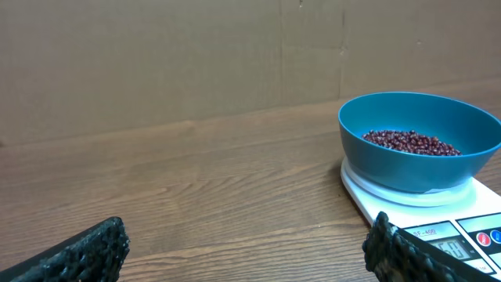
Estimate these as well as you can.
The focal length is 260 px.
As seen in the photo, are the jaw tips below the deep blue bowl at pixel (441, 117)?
yes
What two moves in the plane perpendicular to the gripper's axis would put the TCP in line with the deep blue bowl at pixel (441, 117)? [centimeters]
right: 25.8 centimeters and down: 4.9 centimeters
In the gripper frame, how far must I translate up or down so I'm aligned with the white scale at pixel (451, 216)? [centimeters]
down: 12.0 centimeters
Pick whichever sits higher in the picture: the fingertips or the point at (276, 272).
the fingertips
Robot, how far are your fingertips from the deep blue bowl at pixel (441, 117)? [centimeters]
roughly 36.4 centimeters
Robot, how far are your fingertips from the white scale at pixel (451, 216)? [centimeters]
roughly 28.2 centimeters
